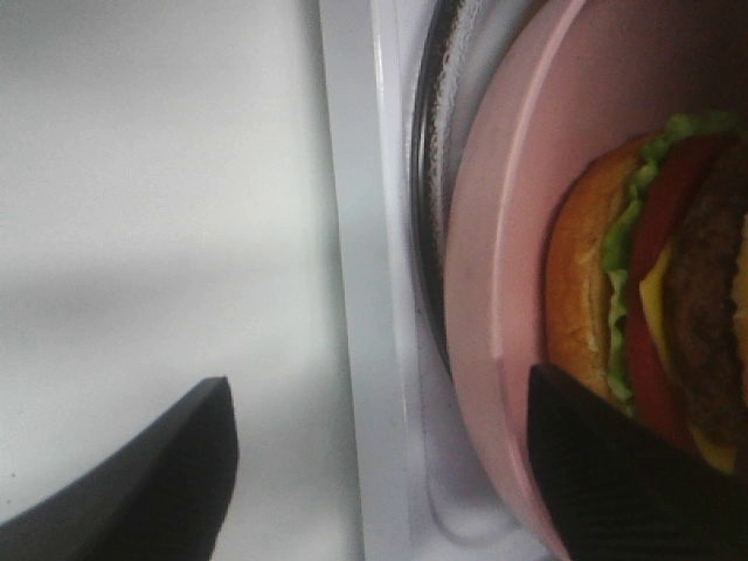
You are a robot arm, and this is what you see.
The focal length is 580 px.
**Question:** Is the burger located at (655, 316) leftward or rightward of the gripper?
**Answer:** Right

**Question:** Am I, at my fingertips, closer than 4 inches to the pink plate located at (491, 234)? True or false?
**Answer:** True

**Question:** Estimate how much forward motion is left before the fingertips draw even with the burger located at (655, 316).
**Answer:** 51 millimeters

